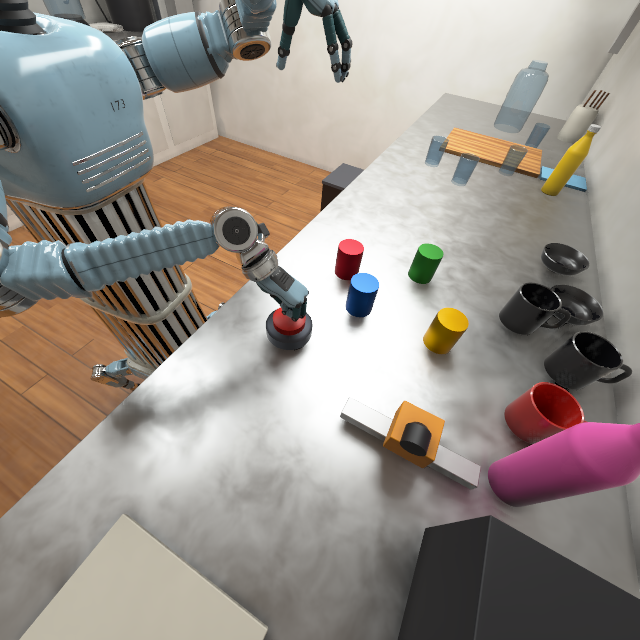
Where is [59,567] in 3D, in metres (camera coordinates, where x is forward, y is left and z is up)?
(0.392, 0.348, -0.330)

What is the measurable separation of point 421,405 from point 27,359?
2012mm

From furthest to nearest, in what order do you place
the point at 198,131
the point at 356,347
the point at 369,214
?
the point at 198,131 > the point at 369,214 > the point at 356,347

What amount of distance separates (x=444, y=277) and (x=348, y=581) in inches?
27.79

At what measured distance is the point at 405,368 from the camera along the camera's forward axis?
627mm

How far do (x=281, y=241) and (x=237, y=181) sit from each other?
1.04 meters

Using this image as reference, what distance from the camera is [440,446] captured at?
49.4 cm

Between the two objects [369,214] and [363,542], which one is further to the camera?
[369,214]

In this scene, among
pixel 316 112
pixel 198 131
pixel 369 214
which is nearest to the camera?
pixel 369 214

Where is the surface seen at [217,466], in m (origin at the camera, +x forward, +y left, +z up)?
(0.482, 0.168, -0.240)

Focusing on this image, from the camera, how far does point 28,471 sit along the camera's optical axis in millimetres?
1247

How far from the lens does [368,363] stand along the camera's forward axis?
2.058 feet

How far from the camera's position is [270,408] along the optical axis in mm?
549

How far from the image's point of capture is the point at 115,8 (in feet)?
7.78

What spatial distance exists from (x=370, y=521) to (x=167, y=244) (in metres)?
0.51

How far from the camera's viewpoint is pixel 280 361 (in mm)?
613

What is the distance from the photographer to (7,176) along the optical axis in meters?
0.58

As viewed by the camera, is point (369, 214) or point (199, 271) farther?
point (199, 271)

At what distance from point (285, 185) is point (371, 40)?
4.223 ft

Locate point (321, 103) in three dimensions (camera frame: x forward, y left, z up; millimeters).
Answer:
(2761, -14, 2035)

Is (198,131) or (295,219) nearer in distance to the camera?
(295,219)

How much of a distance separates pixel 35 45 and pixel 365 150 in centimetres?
281.0

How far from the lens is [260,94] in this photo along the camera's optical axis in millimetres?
2978
